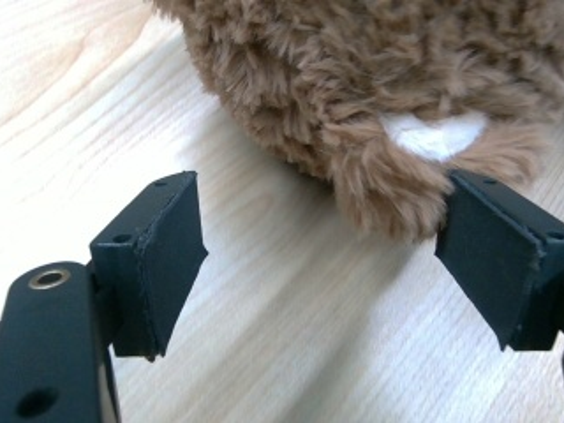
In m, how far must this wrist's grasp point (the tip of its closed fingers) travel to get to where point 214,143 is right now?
0.074

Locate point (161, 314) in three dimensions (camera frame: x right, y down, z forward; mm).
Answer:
(-25, 22, 82)

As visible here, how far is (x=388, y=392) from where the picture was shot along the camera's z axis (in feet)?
0.399

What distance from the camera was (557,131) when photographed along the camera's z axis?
0.579 ft

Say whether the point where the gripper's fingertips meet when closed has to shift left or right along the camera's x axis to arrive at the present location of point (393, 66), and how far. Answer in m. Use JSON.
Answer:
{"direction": "right", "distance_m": 0.017}

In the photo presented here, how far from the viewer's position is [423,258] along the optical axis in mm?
144

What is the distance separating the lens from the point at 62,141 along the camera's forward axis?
16.4 cm

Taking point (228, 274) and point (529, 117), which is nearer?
point (529, 117)

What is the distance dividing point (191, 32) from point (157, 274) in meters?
0.073

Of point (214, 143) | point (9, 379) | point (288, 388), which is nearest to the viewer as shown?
point (9, 379)

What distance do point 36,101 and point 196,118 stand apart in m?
0.072

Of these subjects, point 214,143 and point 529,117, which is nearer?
point 529,117

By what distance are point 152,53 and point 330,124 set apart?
13.2 centimetres

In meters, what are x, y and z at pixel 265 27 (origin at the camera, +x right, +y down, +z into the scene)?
(-0.004, -0.048, 0.099)

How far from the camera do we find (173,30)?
20.0 cm

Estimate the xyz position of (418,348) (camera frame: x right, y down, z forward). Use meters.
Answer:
(0.047, 0.047, 0.129)

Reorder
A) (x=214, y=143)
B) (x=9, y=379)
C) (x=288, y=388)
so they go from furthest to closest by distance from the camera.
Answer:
(x=214, y=143) → (x=288, y=388) → (x=9, y=379)

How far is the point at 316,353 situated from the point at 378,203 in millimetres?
59

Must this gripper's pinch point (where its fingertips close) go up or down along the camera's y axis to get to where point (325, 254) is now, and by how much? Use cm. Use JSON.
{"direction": "down", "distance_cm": 2.1}

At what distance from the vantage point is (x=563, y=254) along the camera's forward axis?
67 mm

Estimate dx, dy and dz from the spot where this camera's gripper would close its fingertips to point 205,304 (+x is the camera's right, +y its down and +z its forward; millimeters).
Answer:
(-36, 37, 26)

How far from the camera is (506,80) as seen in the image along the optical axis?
0.304 feet

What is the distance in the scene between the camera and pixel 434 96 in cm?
9.3

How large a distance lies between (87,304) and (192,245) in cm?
3.8

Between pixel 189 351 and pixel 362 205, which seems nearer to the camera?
pixel 362 205

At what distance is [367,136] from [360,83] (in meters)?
0.014

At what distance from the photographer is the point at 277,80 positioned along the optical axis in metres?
0.104
